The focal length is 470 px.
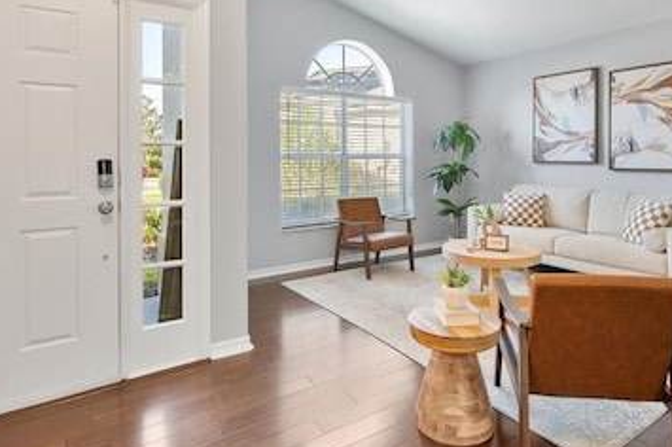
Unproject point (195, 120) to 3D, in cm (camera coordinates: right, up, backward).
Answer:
(-78, 60, -277)

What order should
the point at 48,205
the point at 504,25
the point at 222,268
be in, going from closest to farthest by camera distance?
the point at 48,205
the point at 222,268
the point at 504,25

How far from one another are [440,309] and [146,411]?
146 cm

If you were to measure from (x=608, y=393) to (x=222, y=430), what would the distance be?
1.62 metres

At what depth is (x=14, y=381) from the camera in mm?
2497

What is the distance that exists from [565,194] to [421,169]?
1843 millimetres

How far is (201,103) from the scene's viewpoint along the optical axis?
9.06ft

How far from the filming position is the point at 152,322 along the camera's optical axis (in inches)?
112

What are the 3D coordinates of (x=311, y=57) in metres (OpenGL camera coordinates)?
(-0.24, 1.81, -5.05)

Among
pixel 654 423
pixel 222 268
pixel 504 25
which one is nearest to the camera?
pixel 654 423

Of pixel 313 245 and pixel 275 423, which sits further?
pixel 313 245

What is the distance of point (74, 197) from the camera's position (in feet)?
8.27

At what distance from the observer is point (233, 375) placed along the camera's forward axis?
9.08 feet

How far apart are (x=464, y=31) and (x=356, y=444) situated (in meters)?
4.44

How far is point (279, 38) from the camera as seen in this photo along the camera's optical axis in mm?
4845

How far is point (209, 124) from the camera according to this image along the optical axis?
9.14ft

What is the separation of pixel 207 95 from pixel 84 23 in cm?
67

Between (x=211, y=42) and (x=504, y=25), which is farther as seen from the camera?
(x=504, y=25)

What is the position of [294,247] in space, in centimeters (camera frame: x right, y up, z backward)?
(-40, -22, -515)

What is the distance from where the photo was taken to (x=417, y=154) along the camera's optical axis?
5.87m

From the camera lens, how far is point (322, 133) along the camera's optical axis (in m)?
5.30

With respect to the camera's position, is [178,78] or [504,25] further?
[504,25]

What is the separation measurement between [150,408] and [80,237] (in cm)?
90
